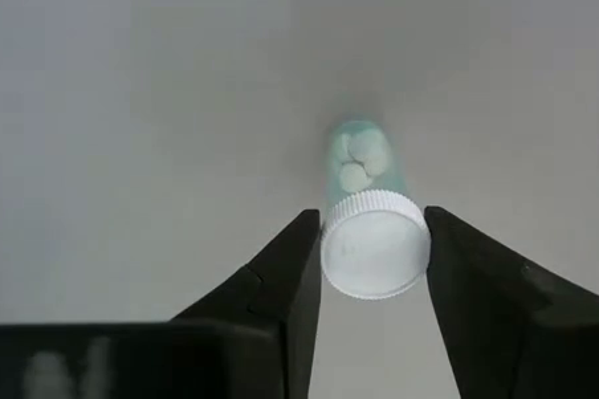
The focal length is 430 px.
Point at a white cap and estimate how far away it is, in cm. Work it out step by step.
Position in the image: (375, 240)
Opposite edges: (375, 190), (375, 298)
Span in pixels = 298 - 190 = 108 px
True span ≈ 2.5 cm
Depth = focal length × true span / span in pixels = 430 × 2.5 / 108 = 10.0 cm
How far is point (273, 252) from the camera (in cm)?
7.9
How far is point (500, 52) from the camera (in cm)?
13.3
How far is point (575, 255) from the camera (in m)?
0.165
